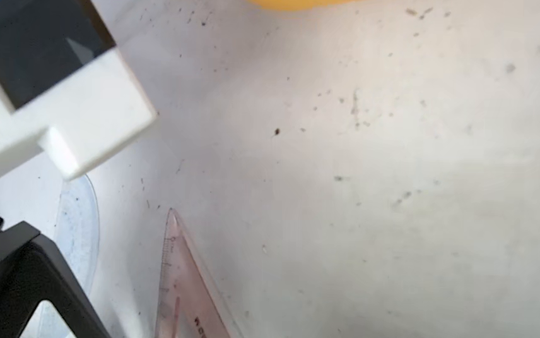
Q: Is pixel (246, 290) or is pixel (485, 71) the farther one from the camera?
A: Pixel (246, 290).
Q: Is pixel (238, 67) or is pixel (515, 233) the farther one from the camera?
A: Pixel (238, 67).
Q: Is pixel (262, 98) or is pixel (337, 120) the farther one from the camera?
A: Pixel (262, 98).
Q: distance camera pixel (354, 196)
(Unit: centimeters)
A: 13.3 cm.
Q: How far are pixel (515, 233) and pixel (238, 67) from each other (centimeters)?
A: 10.9 cm.
